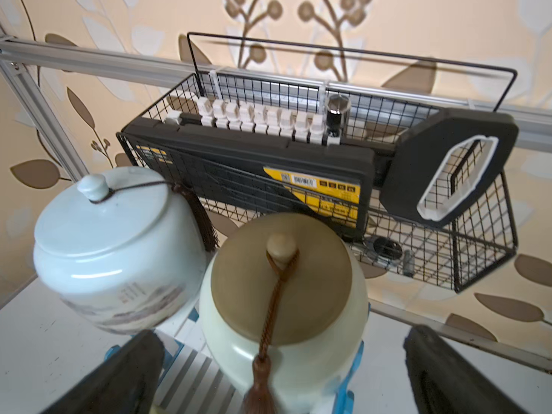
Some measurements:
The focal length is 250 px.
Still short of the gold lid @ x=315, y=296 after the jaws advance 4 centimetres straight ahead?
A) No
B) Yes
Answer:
B) Yes
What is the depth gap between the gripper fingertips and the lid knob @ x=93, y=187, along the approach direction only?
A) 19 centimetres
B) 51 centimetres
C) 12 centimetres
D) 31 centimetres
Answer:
C) 12 centimetres
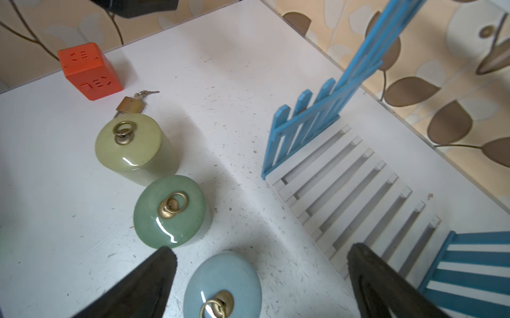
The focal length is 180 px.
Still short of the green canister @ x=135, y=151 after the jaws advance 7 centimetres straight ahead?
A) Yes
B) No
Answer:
A) Yes
